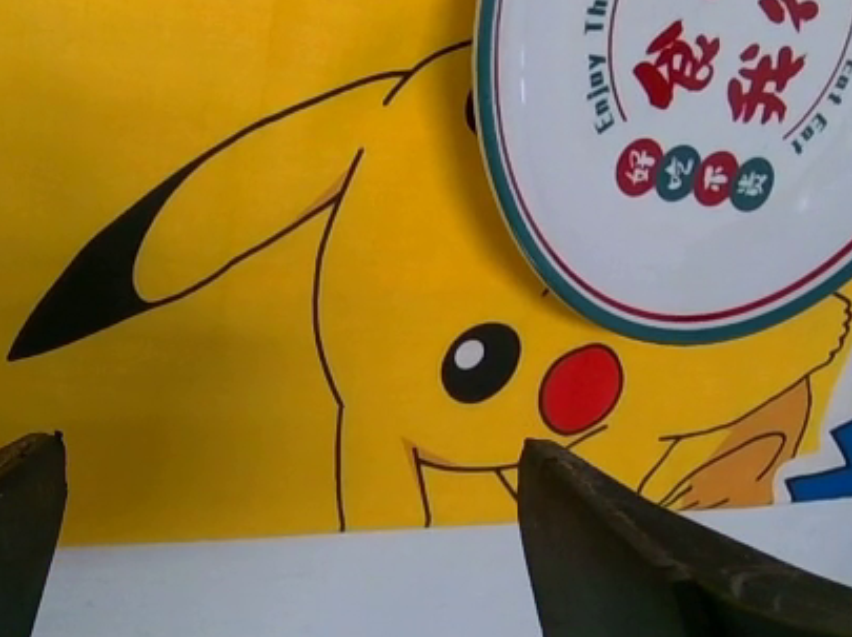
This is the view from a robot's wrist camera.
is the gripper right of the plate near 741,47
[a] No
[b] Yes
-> a
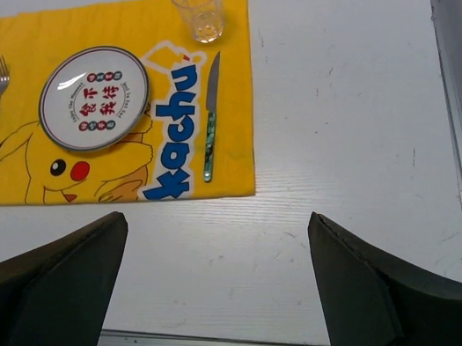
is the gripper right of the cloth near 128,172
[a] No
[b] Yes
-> b
